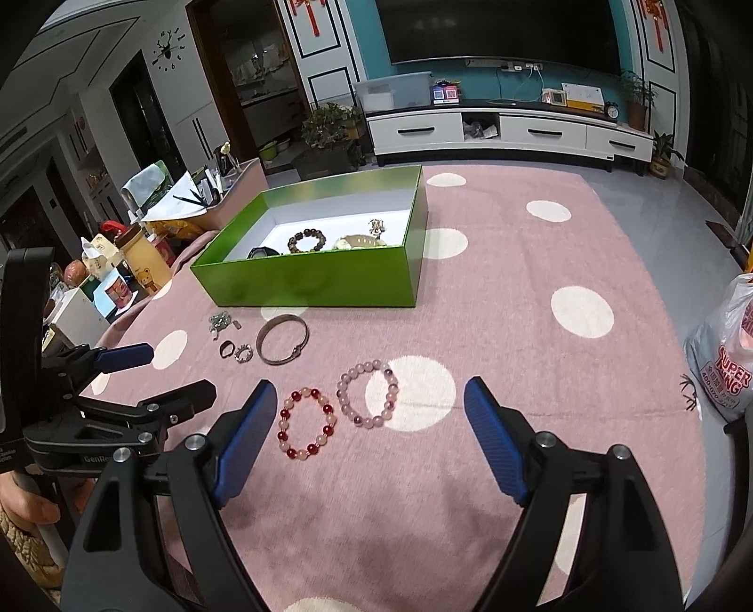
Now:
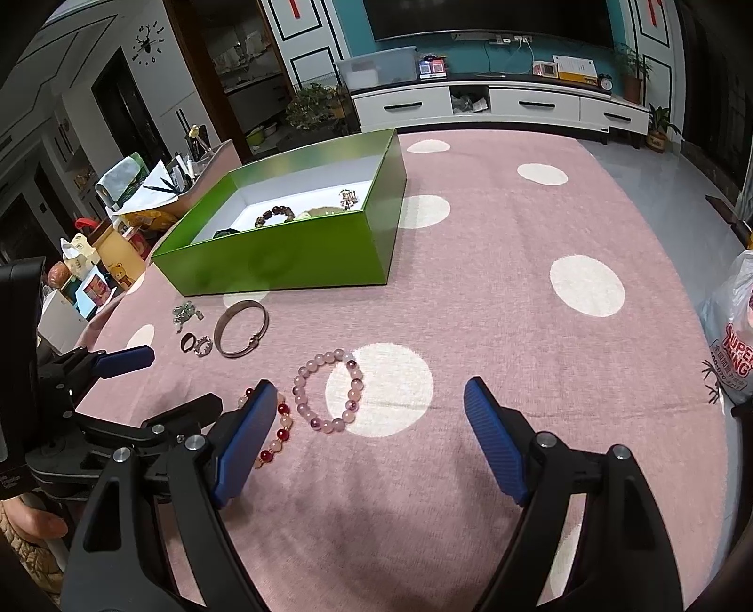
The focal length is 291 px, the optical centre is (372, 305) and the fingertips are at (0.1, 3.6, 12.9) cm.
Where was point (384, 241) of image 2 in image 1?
[414, 270]
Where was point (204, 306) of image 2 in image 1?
[241, 316]
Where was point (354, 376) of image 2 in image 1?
[391, 382]
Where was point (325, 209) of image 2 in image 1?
[358, 236]
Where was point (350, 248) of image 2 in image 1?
[383, 274]
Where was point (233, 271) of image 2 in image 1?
[271, 287]
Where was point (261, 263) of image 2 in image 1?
[299, 282]
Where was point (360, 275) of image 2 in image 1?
[391, 298]
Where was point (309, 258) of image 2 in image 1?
[345, 281]
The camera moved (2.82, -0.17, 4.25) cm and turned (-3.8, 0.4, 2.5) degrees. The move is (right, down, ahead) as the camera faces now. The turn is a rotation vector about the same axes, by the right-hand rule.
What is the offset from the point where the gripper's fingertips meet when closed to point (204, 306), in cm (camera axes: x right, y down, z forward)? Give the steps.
Match in image 1: (241, 316)
Lens distortion: too large to triangulate
Depth ≈ 30.0 cm
Right of the camera ≈ -19.7 cm
Down from the camera ≈ 0.1 cm
From the fingertips = (right, down, depth) − fingertips = (-19.7, 0.1, 30.0) − (0.1, 3.6, 12.9) = (-19.8, -3.5, 17.1) cm
Is that point where the fingertips would close? no
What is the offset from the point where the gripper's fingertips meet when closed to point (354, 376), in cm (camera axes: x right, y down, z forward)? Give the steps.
Match in image 1: (391, 382)
Lens distortion: small
Without the rotation = (391, 382) rotated by (3.8, -0.4, -2.5) degrees = (392, 361)
Shift in x = 392 − 354 = 38 px
Pixels from centre = 392 − 372 = 20 px
Depth = (focal length × move right − pixels from centre × move ahead) / shift = (291 × 2.82 − 20 × 4.25) / 38 = (820.62 − 85) / 38 = 735.62 / 38 = 19.4 cm
Right of the camera = (x − centre x) × depth / focal length = (354 − 372) × 19.4 / 291 = -1.2 cm
Down from the camera = (y − centre y) × depth / focal length = (376 − 305) × 19.4 / 291 = 4.7 cm
From the fingertips = (right, down, depth) − fingertips = (-1.2, 4.7, 19.4) − (0.1, 3.6, 12.9) = (-1.3, 1.1, 6.5) cm
Is that point where the fingertips would close? no
